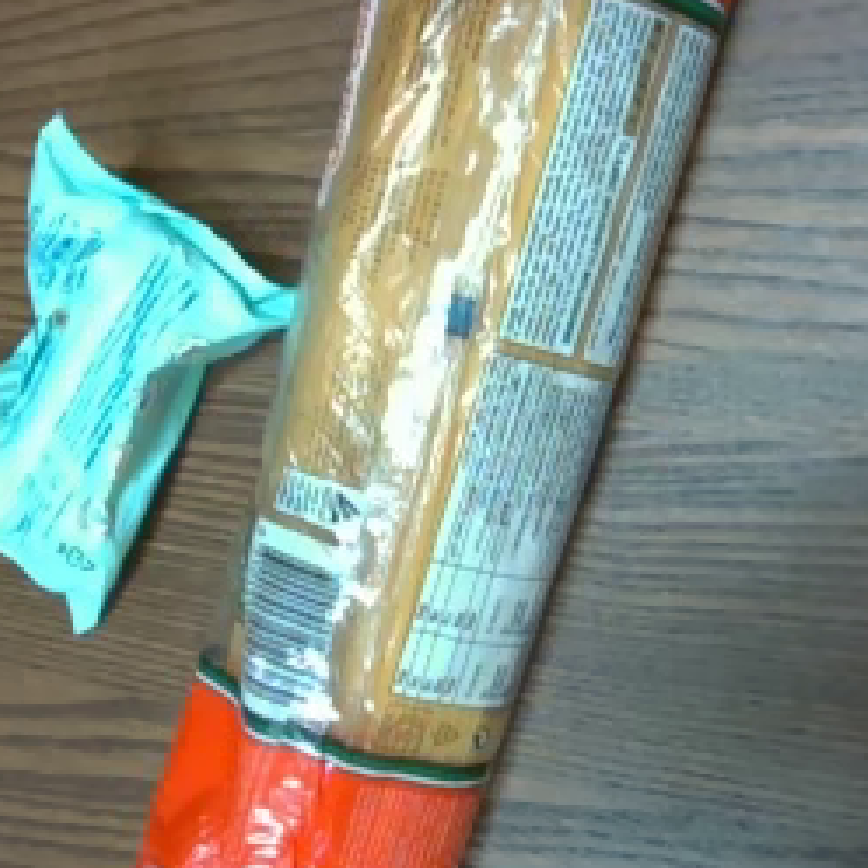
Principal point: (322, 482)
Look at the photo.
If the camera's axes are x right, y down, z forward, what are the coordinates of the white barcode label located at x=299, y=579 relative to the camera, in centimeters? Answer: [-0.5, 2.3, 26.2]
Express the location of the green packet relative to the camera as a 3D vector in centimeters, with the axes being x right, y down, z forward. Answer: [-7.7, -0.8, 31.1]
